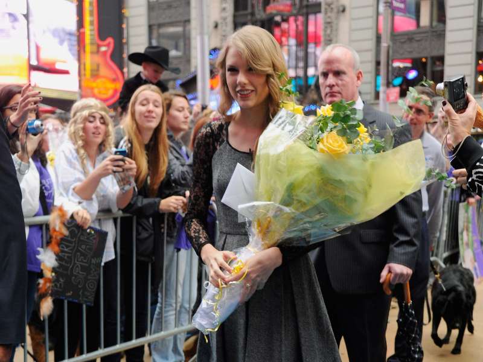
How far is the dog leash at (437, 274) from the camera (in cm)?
471.1
